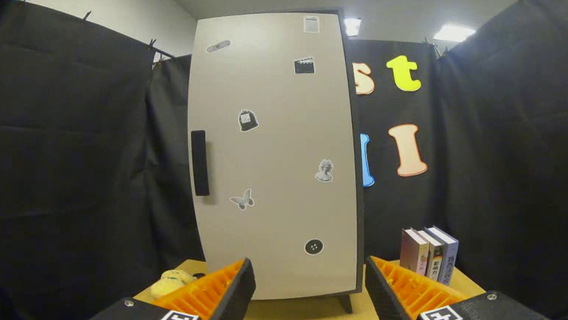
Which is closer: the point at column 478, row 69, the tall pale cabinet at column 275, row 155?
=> tall pale cabinet at column 275, row 155
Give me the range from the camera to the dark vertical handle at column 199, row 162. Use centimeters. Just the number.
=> 43.0
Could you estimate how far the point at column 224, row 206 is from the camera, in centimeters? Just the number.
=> 43.7
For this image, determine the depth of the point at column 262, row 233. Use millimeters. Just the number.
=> 433
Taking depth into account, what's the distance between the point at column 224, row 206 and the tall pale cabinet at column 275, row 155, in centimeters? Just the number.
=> 14.6
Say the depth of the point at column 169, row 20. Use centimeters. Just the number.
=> 192.9
